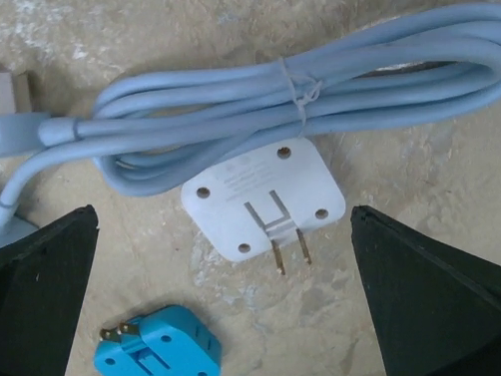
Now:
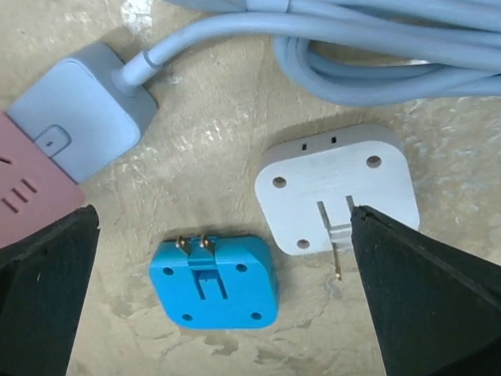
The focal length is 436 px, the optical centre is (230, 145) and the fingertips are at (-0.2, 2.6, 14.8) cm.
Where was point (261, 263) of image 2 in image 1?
[181, 330]
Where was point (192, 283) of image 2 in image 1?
[135, 365]
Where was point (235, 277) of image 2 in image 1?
[165, 348]
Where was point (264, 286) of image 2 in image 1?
[195, 348]
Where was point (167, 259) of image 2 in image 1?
[104, 352]
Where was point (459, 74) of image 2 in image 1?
[224, 142]
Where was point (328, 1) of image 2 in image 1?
[108, 117]
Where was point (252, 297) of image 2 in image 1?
[191, 360]
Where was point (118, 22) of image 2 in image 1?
out of view
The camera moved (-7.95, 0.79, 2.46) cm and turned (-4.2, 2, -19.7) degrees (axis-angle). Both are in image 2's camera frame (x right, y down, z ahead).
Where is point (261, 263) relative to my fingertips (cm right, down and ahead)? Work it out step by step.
Same point in image 1: (181, 330)
Lens distortion: small
Corrected for the turn = (181, 330) rotated by (4.2, -2, 19.7) degrees = (114, 266)
Shift in x = 114 - 261 = -147 px
Pixels from centre = 114 - 230 = -116 px
Depth = (focal length × move right - pixels from centre × move ahead) / shift = (436 × (-7.95) - (-116) × 2.46) / (-147) = (-3466.2 - (-285.36)) / (-147) = -3180.84 / (-147) = 21.6 cm
Right of the camera = (x - centre x) × depth / focal length = (261 - 230) × 21.6 / 436 = 1.5 cm
Down from the camera = (y - centre y) × depth / focal length = (263 - 145) × 21.6 / 436 = 5.8 cm
Offset = (right, down, depth) - fingertips = (1.5, 5.8, 21.6) - (-0.2, 2.6, 14.8) = (1.7, 3.2, 6.8) cm
Would closing now pinch that exact spot? no
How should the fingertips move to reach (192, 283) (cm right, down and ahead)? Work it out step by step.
Same point in image 1: (135, 365)
Lens distortion: small
Corrected for the turn = (135, 365) rotated by (4.2, -2, 19.7) degrees = (60, 283)
Shift in x = 60 - 192 = -132 px
Pixels from centre = 60 - 230 = -170 px
Depth = (focal length × move right - pixels from centre × move ahead) / shift = (436 × (-7.95) - (-170) × 2.46) / (-132) = (-3466.2 - (-418.2)) / (-132) = -3048 / (-132) = 23.1 cm
Right of the camera = (x - centre x) × depth / focal length = (192 - 230) × 23.1 / 436 = -2.0 cm
Down from the camera = (y - centre y) × depth / focal length = (283 - 145) × 23.1 / 436 = 7.3 cm
Offset = (right, down, depth) - fingertips = (-2.0, 7.3, 23.1) - (-0.2, 2.6, 14.8) = (-1.8, 4.7, 8.3) cm
Would closing now pinch that exact spot? no
